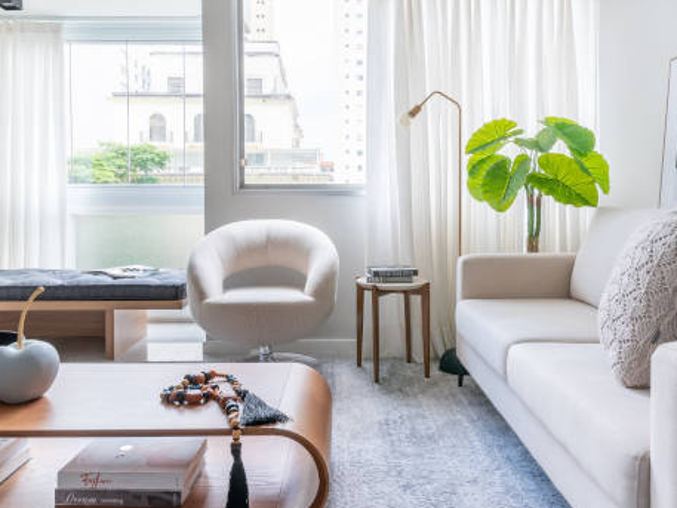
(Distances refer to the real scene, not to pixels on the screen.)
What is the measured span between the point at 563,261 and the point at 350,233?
56.0 inches

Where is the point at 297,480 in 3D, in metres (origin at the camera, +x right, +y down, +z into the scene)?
(-0.12, 0.68, 2.03)

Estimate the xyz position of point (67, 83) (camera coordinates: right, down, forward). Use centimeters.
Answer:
(-214, -136, 520)

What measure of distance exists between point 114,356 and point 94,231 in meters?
1.77

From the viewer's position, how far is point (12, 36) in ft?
16.3

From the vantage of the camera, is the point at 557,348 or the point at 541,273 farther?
the point at 541,273

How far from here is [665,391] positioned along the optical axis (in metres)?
1.21

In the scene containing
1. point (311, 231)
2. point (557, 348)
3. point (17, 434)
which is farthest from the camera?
point (311, 231)

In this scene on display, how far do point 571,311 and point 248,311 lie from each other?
1.52m

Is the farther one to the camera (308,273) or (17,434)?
(308,273)

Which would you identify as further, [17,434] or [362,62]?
[362,62]

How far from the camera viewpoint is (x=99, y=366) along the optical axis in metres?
2.30

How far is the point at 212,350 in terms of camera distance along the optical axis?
4.02 meters

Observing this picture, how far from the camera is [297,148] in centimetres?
425

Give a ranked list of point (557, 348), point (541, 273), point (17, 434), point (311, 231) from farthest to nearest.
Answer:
point (311, 231)
point (541, 273)
point (557, 348)
point (17, 434)

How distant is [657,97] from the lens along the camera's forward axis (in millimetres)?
3122

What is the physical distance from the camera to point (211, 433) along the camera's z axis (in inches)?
63.7

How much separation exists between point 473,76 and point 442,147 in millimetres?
472

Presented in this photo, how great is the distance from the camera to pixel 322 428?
5.96 ft

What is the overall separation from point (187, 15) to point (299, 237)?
2332mm

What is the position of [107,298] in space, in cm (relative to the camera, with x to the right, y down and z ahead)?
(-132, 25, 382)

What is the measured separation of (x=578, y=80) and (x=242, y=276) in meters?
2.38

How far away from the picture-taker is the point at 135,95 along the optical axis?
5251 mm
